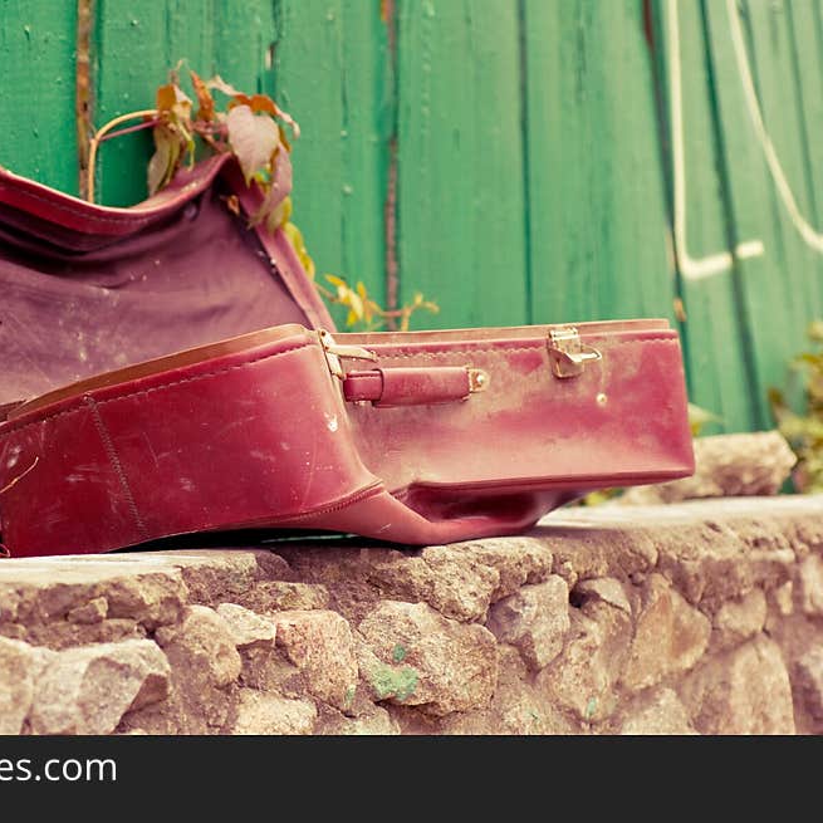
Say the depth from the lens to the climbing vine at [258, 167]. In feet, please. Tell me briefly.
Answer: Roughly 7.0 feet.
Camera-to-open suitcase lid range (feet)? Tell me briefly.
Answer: About 6.3 feet from the camera.
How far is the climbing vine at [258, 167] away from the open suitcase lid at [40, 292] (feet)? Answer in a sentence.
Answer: The distance is about 1.1 feet.
